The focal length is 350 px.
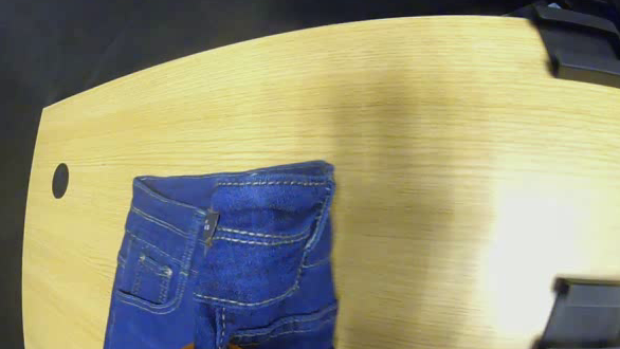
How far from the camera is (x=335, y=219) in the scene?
235 millimetres

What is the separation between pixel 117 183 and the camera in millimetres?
340

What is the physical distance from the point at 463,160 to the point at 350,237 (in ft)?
0.313

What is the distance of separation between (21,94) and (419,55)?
0.573m

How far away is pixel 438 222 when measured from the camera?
0.209 m

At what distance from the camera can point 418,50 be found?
23.3cm

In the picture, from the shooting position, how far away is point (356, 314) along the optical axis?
0.214 meters

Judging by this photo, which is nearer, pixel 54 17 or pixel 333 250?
pixel 333 250

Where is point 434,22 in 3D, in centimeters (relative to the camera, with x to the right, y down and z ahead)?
(10.5, -13.1, 23.3)

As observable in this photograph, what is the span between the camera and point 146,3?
578 mm

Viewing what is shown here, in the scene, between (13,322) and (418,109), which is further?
(13,322)

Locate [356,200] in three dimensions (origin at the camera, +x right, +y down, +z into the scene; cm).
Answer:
(3.1, 1.8, 23.2)

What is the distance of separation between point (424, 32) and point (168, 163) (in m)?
0.261

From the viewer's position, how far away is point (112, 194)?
0.342m

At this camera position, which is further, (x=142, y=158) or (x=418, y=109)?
(x=142, y=158)

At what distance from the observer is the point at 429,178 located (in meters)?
0.216

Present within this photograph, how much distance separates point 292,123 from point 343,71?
60mm

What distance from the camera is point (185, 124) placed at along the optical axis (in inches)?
12.17

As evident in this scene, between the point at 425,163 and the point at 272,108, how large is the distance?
126 mm

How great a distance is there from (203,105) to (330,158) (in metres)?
0.137

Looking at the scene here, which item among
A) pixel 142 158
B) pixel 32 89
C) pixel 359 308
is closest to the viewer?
pixel 359 308

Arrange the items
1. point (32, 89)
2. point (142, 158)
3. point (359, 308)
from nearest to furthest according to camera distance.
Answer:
point (359, 308), point (142, 158), point (32, 89)

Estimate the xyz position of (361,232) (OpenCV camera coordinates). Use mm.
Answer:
(35, 41, 227)
